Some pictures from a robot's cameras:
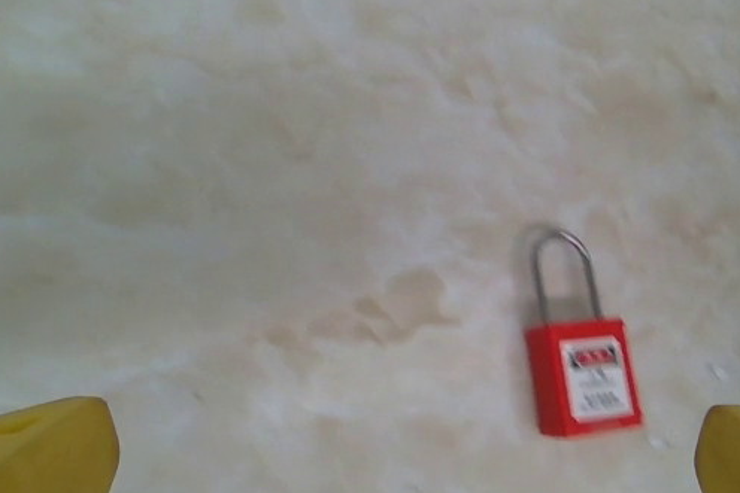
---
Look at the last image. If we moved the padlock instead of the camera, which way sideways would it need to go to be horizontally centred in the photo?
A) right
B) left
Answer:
B) left
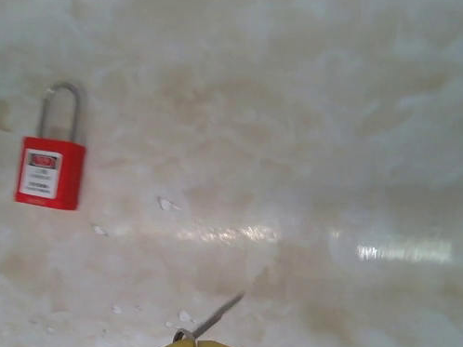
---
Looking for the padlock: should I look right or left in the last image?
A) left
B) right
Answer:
A) left
